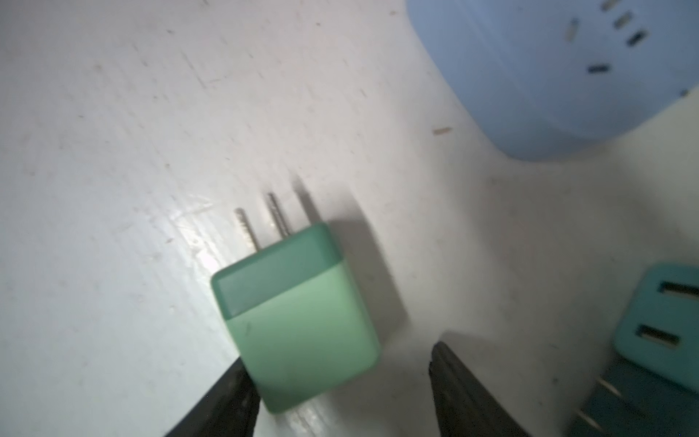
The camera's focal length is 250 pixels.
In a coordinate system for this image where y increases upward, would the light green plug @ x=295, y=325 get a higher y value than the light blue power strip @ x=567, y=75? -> No
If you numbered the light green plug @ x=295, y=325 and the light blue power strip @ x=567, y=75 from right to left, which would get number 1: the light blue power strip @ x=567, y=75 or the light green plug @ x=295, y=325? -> The light blue power strip
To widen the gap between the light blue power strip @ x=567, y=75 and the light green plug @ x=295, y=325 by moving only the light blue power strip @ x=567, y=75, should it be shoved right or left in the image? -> Right
